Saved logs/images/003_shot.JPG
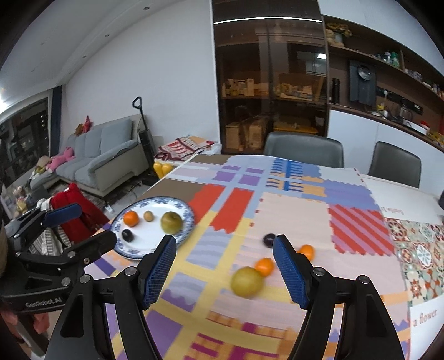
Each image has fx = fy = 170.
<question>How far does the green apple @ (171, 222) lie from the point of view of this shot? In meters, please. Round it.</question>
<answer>approximately 0.33 metres</answer>
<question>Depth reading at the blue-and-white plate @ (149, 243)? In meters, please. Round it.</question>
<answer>approximately 0.33 metres</answer>
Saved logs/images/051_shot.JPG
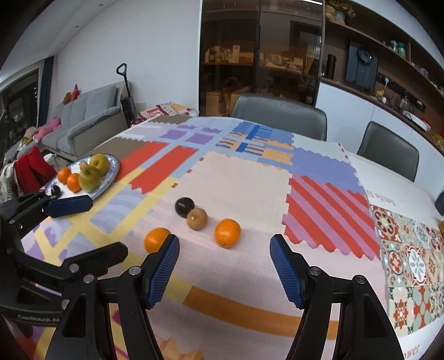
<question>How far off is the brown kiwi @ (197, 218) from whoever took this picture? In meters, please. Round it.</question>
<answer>approximately 0.21 metres</answer>
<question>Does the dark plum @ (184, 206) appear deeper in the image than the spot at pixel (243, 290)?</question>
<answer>yes</answer>
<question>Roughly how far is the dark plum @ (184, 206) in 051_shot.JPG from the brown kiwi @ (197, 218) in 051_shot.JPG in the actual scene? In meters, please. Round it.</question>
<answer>approximately 0.03 metres</answer>
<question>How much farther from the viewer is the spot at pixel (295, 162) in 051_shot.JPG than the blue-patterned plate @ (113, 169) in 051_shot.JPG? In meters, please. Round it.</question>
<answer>approximately 0.07 metres</answer>
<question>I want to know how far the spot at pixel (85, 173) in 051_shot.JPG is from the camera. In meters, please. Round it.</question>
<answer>approximately 0.23 metres</answer>
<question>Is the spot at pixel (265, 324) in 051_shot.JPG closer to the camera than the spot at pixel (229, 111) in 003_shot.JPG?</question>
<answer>yes</answer>
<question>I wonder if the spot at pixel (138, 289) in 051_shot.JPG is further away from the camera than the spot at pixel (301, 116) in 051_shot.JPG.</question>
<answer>no</answer>
